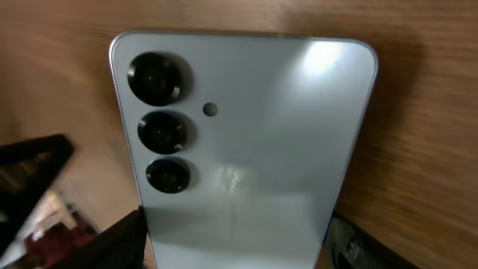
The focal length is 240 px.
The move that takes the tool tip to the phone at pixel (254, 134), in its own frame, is 0.5 centimeters right, 4.1 centimeters up and 0.7 centimeters back.
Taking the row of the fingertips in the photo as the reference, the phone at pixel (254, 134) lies above it.
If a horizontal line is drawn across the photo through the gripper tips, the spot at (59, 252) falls below it.
